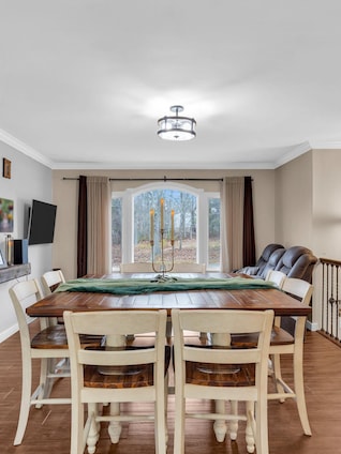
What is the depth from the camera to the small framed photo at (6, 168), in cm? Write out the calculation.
Edges: (6, 158), (6, 178)
Physical span across the line of sight ≈ 25.4 cm
Span in pixels = 178 − 158 = 20 px
Focal length ≈ 360 px
Distance = focal length × physical span ÷ span in pixels = 360 × 25.4 ÷ 20 = 457.2 cm
